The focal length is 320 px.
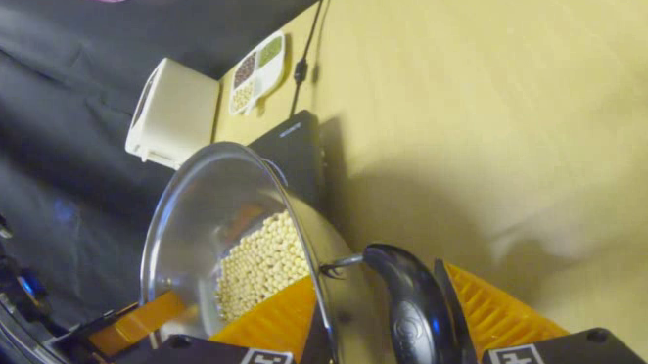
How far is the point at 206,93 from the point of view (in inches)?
25.52

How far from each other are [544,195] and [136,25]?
74.2 cm

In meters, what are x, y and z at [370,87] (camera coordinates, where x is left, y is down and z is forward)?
(-0.055, -0.132, 0.367)

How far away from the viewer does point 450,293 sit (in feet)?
0.360

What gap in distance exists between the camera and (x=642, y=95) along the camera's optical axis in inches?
5.69

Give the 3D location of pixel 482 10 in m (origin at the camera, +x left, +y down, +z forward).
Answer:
(-0.174, -0.221, 0.273)

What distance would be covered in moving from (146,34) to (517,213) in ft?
2.389

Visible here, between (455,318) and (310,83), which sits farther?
(310,83)

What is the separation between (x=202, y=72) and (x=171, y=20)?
0.185 m

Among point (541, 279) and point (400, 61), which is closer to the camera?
point (541, 279)

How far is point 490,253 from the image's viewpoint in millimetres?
225

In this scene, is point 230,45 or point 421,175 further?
point 230,45

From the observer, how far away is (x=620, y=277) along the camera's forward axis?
14.2cm

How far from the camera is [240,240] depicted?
264 millimetres

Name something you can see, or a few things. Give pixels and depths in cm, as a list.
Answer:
- pot [195, 205]: 26.0 cm

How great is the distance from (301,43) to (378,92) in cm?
23.4

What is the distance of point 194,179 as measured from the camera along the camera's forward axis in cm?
24.4

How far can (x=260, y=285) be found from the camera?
235 mm
